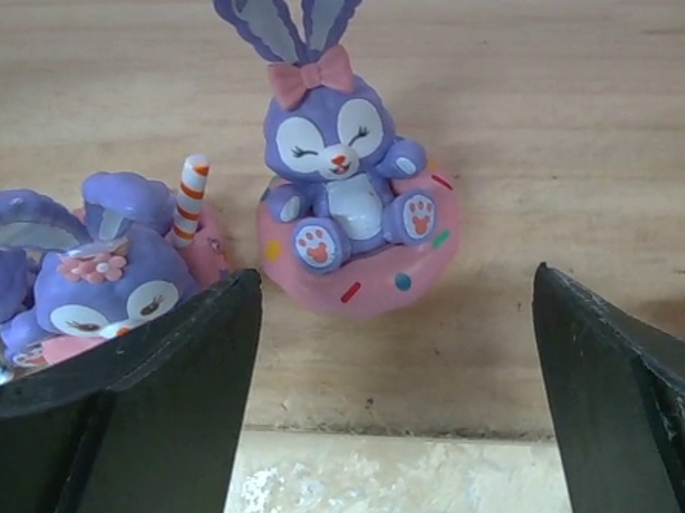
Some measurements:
L/R offset to the bunny at x=112, y=274 from the tips? Answer in m. Round it. Reply in plain English.
=> The left/right gap between the gripper fingers and the bunny at x=112, y=274 measures 0.06 metres to the left.
